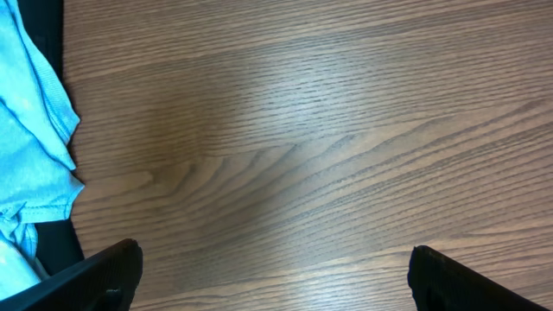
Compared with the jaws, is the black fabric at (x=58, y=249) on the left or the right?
Left

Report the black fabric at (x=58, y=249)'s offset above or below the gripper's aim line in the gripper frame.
0.110 m down

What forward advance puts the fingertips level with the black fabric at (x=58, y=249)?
0.114 m

